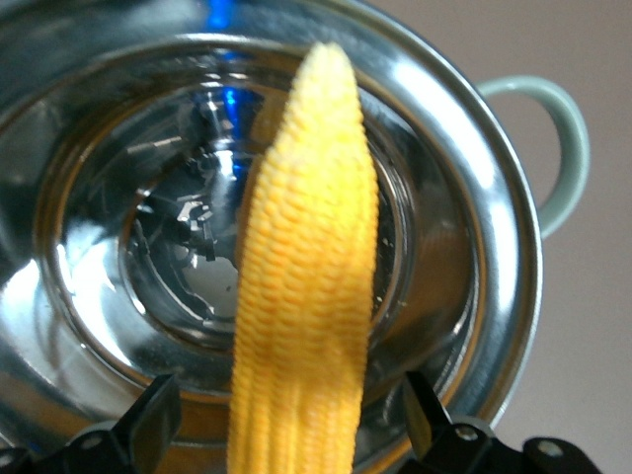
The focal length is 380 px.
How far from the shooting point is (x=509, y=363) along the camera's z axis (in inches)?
6.26

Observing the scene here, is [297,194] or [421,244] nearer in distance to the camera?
[297,194]

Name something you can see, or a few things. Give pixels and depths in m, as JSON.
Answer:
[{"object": "corn", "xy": [307, 276], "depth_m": 0.140}]

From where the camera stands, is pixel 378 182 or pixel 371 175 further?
pixel 378 182

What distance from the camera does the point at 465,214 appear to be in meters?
0.156

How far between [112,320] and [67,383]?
0.131 feet

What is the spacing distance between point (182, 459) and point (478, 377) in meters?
0.147

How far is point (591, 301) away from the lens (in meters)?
0.336

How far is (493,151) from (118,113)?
6.41 inches

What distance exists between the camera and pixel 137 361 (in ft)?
0.724

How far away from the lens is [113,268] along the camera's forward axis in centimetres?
22.6

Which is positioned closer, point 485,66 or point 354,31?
point 354,31

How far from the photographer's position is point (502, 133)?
5.19 inches

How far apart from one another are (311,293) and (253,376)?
4.4 cm

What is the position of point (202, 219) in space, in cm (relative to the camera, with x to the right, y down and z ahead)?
(-7.2, -1.2, 23.7)

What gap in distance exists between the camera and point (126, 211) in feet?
0.738

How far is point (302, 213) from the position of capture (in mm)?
136

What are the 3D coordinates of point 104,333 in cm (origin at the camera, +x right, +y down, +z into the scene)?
(-12.1, 5.4, 21.5)
